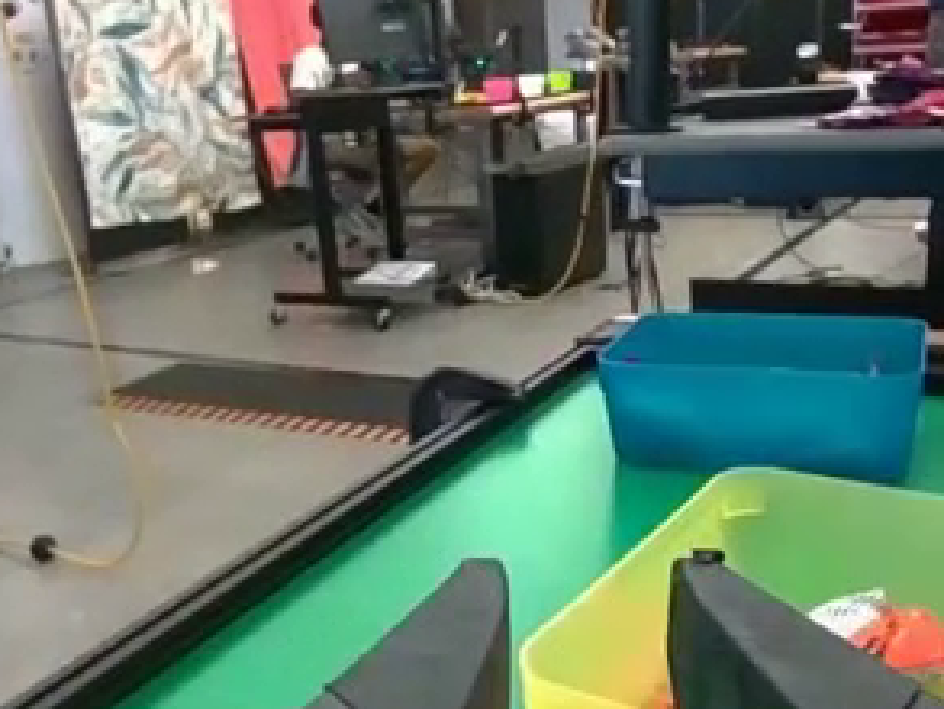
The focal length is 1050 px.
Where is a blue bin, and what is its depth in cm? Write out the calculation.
Pixel: (732, 388)
Edge pixels: (602, 384), (921, 402)
Apparent size = √((921 − 602)² + (402 − 384)²) = 320 px
Real size ≈ 17.5 cm
Depth = focal length × real size / apparent size = 1050 × 17.5 / 320 = 57.4 cm
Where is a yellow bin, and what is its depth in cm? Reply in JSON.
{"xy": [826, 539], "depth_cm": 43.5}
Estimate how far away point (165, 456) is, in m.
3.180
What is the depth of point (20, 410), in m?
3.683
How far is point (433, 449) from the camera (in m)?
0.652
